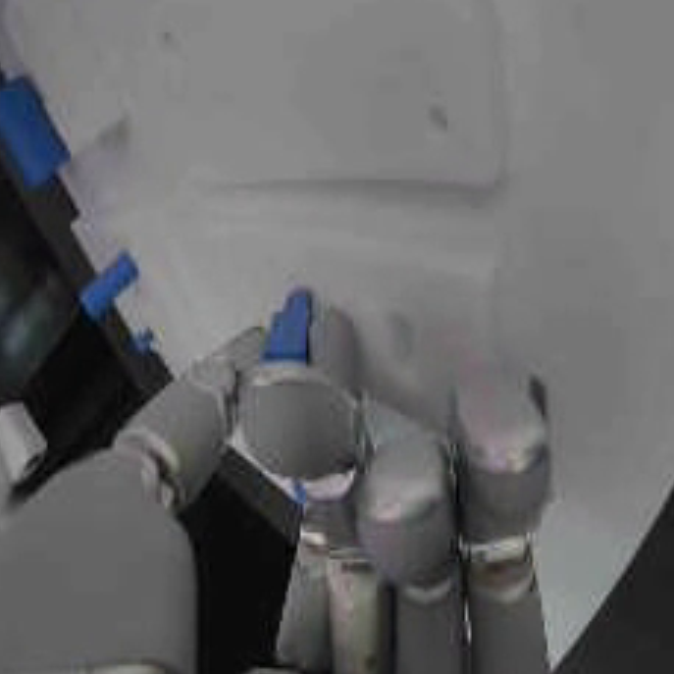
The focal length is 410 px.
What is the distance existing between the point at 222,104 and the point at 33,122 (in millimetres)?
188

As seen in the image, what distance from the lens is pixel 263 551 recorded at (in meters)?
0.750

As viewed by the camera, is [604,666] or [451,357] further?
[604,666]

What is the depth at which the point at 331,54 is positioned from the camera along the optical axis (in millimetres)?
80

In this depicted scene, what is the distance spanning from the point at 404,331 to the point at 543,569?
0.316 feet

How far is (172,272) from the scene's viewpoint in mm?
202

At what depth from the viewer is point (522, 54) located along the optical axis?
6.4cm

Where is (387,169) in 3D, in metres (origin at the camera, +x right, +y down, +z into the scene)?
(0.011, -0.029, 0.088)

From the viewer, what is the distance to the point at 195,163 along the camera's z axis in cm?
13.4

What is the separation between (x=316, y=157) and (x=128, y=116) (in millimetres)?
107

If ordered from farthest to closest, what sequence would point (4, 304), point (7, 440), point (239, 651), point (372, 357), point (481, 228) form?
point (4, 304) > point (239, 651) > point (7, 440) > point (372, 357) > point (481, 228)

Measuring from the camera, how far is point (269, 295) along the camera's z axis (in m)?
0.150

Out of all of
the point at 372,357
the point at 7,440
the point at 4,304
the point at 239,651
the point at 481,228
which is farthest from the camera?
the point at 4,304

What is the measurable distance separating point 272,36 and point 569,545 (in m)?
0.146

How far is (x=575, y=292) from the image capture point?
8.1 centimetres

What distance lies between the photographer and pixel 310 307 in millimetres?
127

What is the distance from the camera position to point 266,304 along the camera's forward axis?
6.12 inches

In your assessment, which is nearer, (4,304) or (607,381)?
(607,381)

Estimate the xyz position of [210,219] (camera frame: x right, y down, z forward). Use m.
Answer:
(-0.050, -0.040, 0.162)

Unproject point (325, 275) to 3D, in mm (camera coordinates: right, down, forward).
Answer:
(-3, -15, 122)

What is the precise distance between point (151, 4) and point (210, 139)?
0.039m

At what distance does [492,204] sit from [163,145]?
12.8 centimetres

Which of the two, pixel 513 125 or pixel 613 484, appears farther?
pixel 613 484
